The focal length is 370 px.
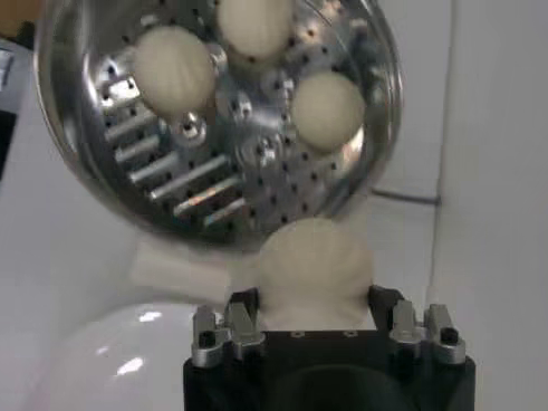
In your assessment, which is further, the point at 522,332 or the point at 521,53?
the point at 521,53

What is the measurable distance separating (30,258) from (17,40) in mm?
1052

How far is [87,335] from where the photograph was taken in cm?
43.9

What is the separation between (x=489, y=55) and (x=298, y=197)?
14.75 inches

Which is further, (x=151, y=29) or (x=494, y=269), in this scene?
(x=494, y=269)

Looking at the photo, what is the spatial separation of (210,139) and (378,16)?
0.639ft

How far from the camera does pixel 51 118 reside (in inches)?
10.89

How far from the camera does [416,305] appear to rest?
0.52 m

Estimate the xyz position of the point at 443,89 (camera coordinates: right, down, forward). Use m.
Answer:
(0.276, -0.187, 0.581)

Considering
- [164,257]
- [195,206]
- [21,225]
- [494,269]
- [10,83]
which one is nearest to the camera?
[164,257]

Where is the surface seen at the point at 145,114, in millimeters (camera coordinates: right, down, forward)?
(-121, -86, 359)

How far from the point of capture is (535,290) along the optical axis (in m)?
0.35

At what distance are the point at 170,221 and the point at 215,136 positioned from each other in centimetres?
9.3

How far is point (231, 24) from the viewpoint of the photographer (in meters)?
0.35

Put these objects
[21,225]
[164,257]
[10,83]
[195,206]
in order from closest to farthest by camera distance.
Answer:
[164,257] → [195,206] → [21,225] → [10,83]

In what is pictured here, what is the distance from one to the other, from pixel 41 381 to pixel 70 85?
0.34 m

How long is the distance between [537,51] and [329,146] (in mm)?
297

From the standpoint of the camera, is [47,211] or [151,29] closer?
[151,29]

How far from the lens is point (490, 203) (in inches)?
17.44

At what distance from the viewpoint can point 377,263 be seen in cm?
52.5

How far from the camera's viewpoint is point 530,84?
421mm

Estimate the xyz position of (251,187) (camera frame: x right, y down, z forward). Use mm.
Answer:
(-21, -18, 366)

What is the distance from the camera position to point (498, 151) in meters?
0.45
